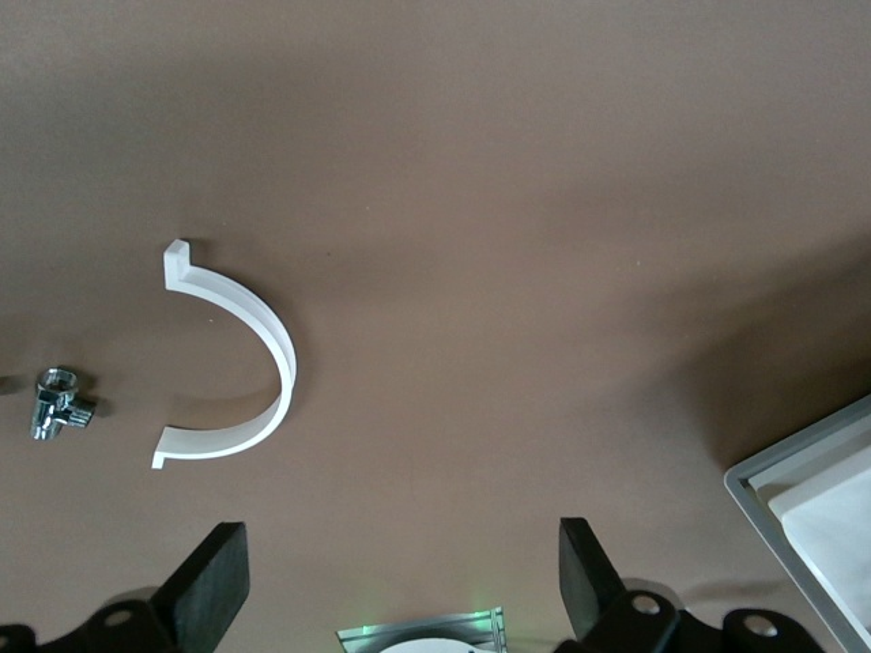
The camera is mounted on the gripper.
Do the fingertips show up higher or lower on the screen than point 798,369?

lower

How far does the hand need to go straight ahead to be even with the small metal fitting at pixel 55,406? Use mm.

about 219 mm

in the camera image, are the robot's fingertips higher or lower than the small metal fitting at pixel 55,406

lower

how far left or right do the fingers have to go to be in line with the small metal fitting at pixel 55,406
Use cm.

left by 27.3 cm

